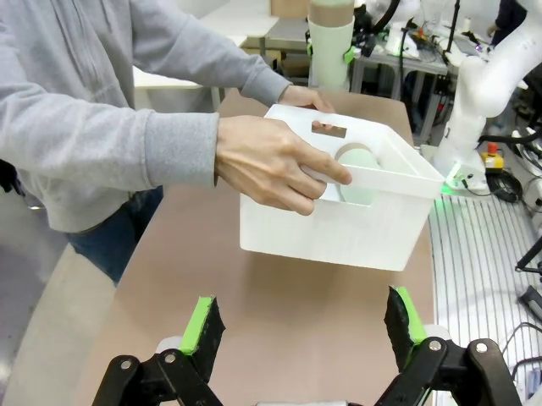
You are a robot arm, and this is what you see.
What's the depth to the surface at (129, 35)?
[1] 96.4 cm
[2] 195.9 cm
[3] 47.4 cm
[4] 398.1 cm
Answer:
[3]
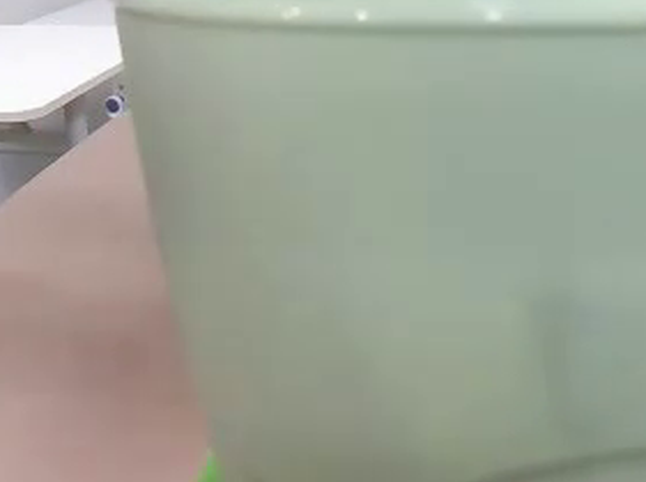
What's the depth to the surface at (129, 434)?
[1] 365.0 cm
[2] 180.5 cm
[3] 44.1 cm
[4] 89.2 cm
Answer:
[3]
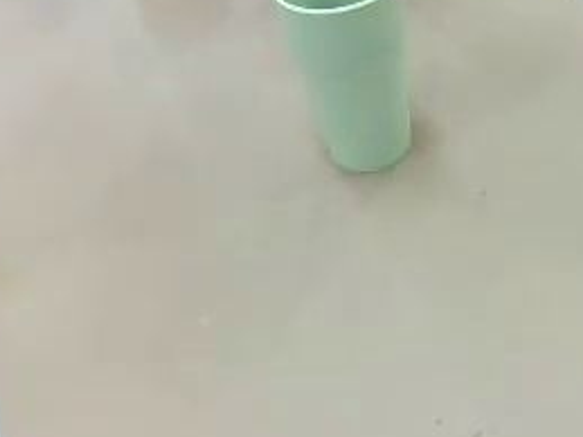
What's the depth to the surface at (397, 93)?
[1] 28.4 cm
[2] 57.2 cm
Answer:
[2]
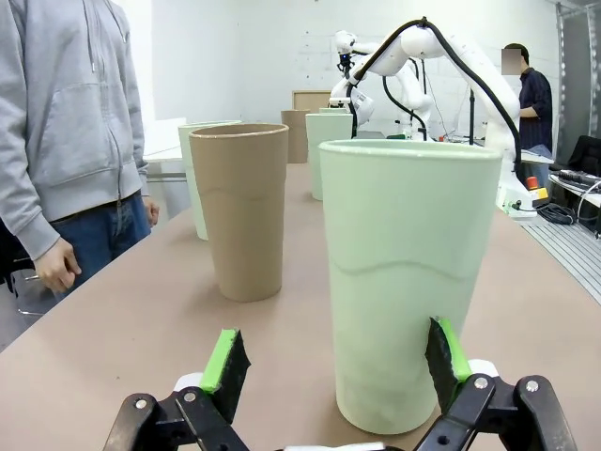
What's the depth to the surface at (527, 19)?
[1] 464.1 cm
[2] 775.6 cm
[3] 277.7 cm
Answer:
[3]
